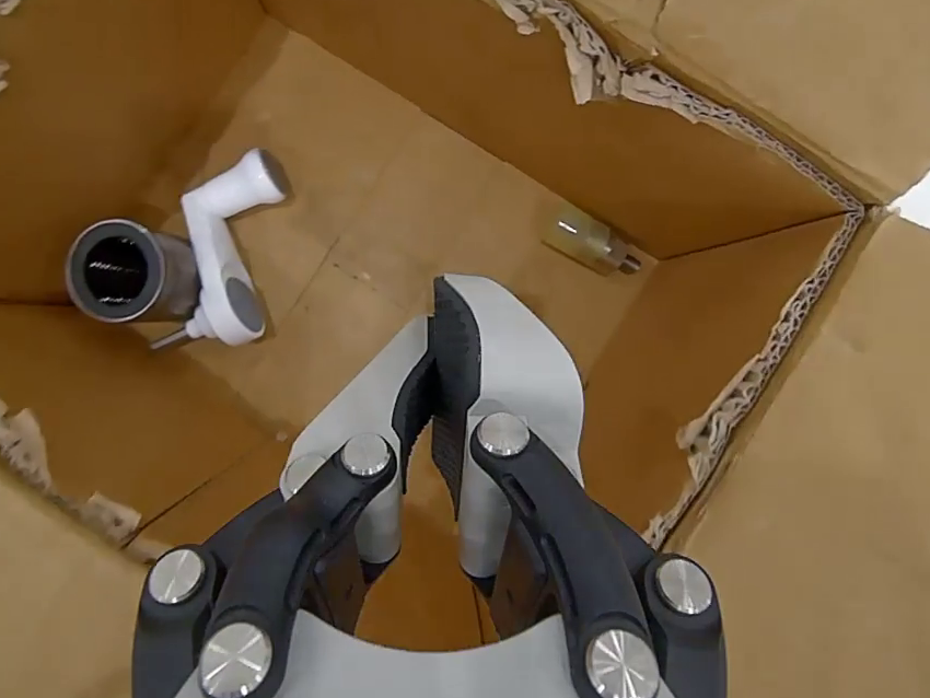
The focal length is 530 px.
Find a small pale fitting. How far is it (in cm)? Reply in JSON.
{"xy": [588, 241], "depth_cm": 31.4}
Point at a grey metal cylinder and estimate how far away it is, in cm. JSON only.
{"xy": [119, 281], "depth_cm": 26.8}
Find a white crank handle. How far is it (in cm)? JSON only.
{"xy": [221, 253], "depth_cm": 30.1}
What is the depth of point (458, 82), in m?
0.261
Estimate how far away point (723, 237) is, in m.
0.239
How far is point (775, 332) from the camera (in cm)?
17.6
